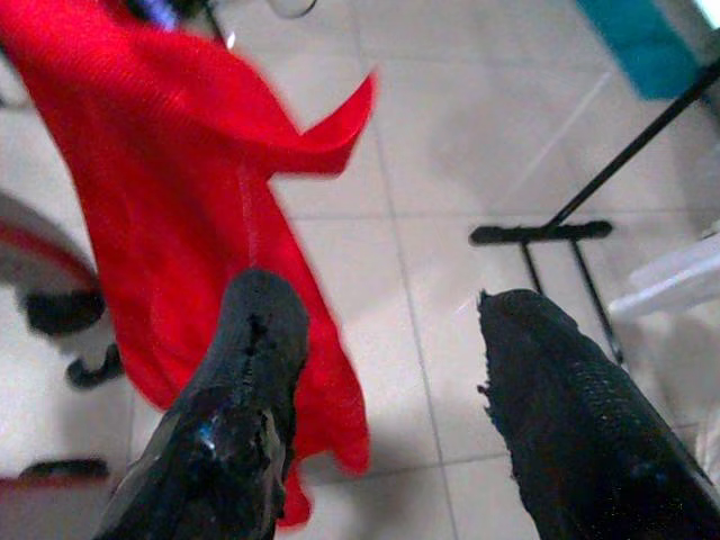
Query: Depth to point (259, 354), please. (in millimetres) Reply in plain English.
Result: Seen from the camera, point (259, 354) lies at a depth of 70 mm.
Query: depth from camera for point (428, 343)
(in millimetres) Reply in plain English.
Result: In this image, the depth of point (428, 343) is roughly 931 mm.
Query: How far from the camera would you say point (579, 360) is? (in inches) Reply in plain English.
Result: Point (579, 360) appears at a camera distance of 3 in.
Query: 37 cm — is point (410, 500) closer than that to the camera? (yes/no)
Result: no
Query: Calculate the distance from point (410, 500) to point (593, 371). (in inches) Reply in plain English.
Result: The straight-line distance between point (410, 500) and point (593, 371) is 33 in.
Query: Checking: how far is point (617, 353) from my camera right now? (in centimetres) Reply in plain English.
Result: From the lens, point (617, 353) is about 97 cm away.
